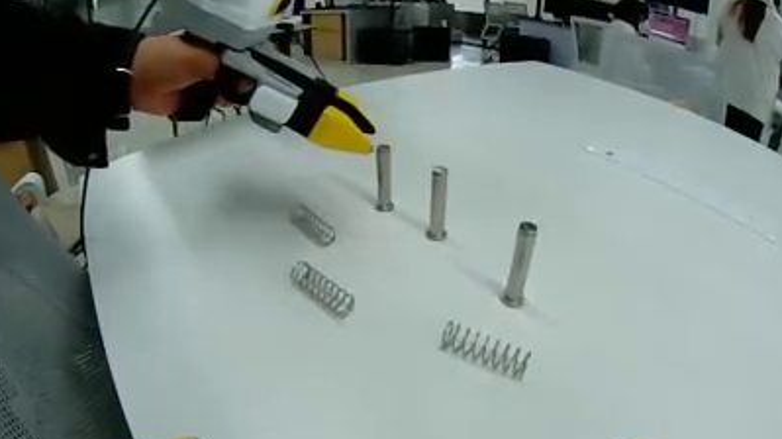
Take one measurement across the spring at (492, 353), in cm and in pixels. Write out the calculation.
True size ~ 5.2 cm
Edge pixels: (444, 335), (526, 367)
Size in pixels = sqrt((526 - 444)**2 + (367 - 335)**2) = 88 px
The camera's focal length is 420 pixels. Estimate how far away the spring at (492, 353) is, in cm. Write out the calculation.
Depth = focal length * true size / size in pixels = 420 * 5.2 / 88 = 24.8 cm
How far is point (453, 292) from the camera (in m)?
0.278
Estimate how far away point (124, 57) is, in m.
0.229
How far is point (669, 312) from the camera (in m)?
0.260
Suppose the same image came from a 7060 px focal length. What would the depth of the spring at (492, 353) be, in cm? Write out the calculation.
Depth = focal length * true size / size in pixels = 7060 * 5.2 / 88 = 417.2 cm
